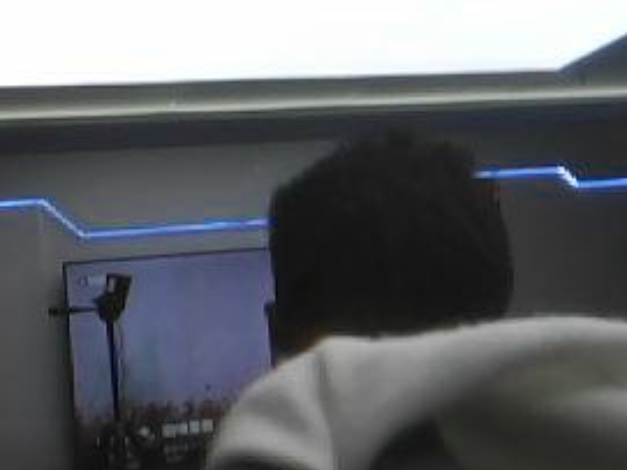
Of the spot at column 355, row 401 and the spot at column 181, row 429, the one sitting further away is the spot at column 181, row 429.
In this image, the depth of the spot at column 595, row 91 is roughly 5.28 m.
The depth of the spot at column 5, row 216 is 5.35 m.
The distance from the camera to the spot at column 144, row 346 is 5.21 m.
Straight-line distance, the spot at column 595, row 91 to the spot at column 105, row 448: 2.73 m.
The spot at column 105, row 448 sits 5.01 m from the camera.
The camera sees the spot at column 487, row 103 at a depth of 5.26 m.
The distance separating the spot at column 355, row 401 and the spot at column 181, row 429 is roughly 5.09 m.
